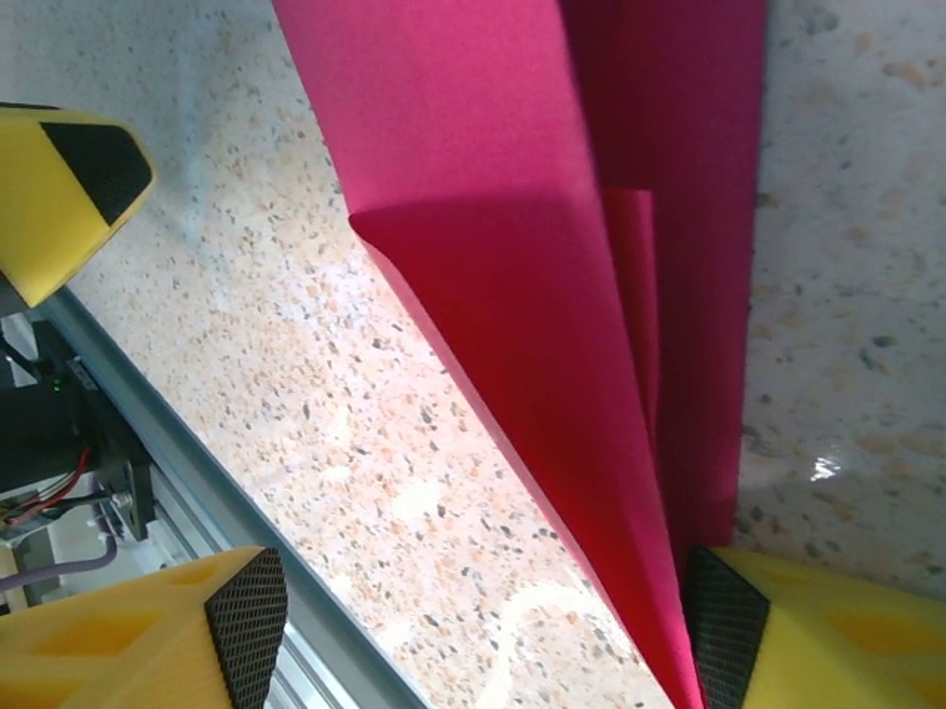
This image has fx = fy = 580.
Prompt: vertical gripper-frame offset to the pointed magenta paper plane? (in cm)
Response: Shift 5.6 centimetres up to line up.

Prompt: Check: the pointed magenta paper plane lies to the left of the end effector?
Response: No.

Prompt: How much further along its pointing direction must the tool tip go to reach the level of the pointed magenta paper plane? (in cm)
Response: About 1.7 centimetres.

